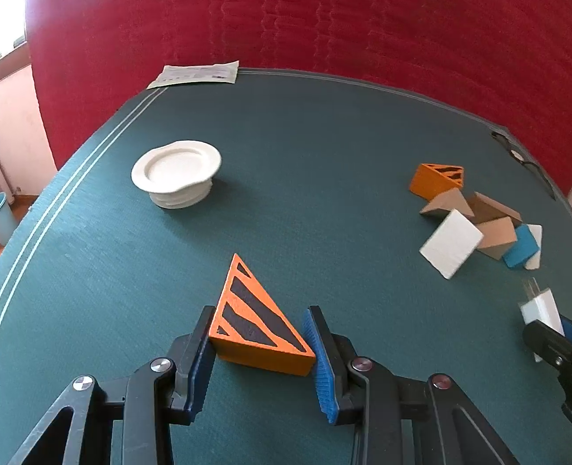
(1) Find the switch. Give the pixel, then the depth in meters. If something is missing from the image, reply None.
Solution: None
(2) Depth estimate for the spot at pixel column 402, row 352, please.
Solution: 0.128 m or so.
